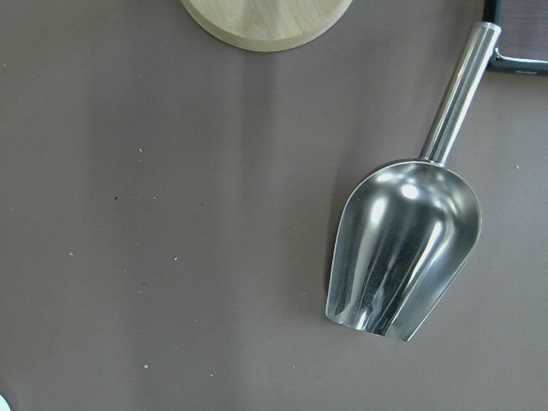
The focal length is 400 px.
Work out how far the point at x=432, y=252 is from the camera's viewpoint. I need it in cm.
30
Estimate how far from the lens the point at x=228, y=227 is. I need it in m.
0.32
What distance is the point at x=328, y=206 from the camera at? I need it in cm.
32
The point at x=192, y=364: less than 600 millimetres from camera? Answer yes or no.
Yes.
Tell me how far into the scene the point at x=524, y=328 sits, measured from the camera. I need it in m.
0.33
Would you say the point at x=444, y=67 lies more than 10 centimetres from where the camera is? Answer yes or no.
Yes.
